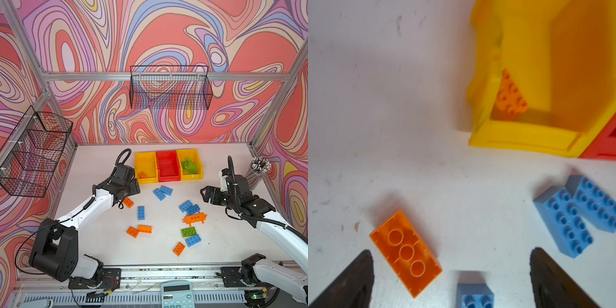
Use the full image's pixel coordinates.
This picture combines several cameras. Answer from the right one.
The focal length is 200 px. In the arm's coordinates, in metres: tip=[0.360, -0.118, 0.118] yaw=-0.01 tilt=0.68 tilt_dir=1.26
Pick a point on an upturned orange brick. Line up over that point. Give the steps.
Upturned orange brick: at (406, 254)
Going straight down, the gripper lands at: (424, 224)
Error right in the image ≈ -0.017 m
Error up in the image ≈ -0.021 m
Image right, in the arm's axes = (cos(yaw), sin(yaw)) = (cos(-0.01), sin(-0.01)) = (1.000, -0.010)
Image up, in the arm's axes = (-sin(yaw), cos(yaw)) = (0.010, 1.000)
Move = error right * image right + error up * image up = -0.017 * (1.000, -0.010) + (-0.021) * (0.010, 1.000) = (-0.017, -0.021) m
Target = tip + move = (0.360, -0.118) + (-0.017, -0.021) = (0.343, -0.139) m
Length of the move = sqrt((-0.017)^2 + (-0.021)^2) = 0.027 m
Lined up already (within 0.02 m)? 0.027 >= 0.02, so no
